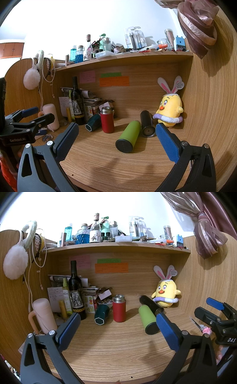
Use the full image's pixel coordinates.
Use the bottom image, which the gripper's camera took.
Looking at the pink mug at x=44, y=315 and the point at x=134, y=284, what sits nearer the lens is the pink mug at x=44, y=315.
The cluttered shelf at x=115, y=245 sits 32.6 cm from the camera.
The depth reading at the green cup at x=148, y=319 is 33.8 cm.
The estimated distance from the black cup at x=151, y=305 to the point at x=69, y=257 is 58.7 cm.
